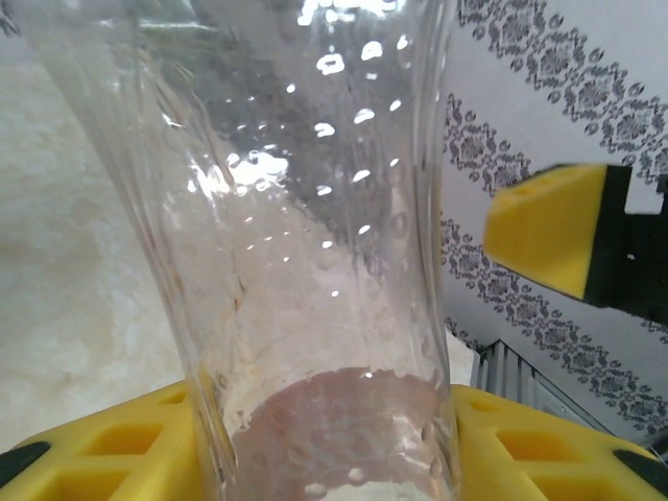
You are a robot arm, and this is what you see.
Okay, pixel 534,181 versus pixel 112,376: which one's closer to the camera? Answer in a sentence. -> Pixel 534,181 is the nearer one.
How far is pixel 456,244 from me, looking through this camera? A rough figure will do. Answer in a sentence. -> Its depth is about 25 inches.
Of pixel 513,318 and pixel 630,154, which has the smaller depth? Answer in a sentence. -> Pixel 630,154 is nearer.
